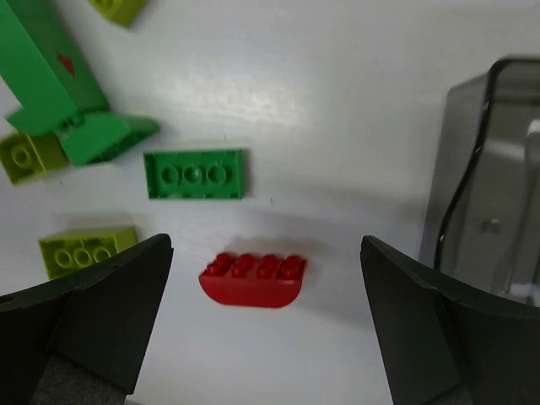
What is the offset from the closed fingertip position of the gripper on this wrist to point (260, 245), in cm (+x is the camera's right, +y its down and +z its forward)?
(-0.6, 1.2, 7.3)

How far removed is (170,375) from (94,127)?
19.6 cm

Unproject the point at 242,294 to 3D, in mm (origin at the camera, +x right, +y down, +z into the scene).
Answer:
(-21, 56, 197)

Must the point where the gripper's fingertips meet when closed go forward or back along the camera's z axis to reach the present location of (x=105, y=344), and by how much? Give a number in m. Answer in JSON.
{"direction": "back", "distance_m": 0.055}

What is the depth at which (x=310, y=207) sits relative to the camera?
8.25 inches

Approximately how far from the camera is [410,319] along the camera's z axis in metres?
0.094

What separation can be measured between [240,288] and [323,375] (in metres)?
0.099

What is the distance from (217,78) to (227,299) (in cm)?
13.6

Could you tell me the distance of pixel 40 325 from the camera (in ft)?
0.226

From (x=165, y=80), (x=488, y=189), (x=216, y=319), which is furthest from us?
(x=216, y=319)

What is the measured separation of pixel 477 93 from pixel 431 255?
9.5 centimetres

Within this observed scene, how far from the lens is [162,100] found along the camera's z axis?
213mm

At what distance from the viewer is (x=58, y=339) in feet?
0.244

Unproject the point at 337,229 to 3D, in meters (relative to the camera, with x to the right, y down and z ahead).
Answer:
(0.038, 0.018, 0.209)

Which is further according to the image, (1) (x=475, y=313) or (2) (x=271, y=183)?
(2) (x=271, y=183)

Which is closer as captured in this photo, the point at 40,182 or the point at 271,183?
the point at 271,183

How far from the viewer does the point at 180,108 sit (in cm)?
21.2

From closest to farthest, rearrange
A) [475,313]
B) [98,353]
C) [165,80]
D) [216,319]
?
1. [475,313]
2. [98,353]
3. [165,80]
4. [216,319]

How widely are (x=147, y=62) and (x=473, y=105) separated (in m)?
0.195

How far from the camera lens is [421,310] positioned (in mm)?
86

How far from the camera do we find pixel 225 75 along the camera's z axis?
202 millimetres

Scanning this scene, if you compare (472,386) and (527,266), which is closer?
(472,386)

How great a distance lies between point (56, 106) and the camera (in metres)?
0.192

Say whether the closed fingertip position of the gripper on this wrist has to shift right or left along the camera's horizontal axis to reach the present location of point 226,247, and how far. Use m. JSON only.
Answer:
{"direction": "left", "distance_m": 0.029}

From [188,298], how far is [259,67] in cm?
16.6

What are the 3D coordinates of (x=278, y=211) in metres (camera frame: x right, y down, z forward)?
(0.000, 0.007, 0.214)

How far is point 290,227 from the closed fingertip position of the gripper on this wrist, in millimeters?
68
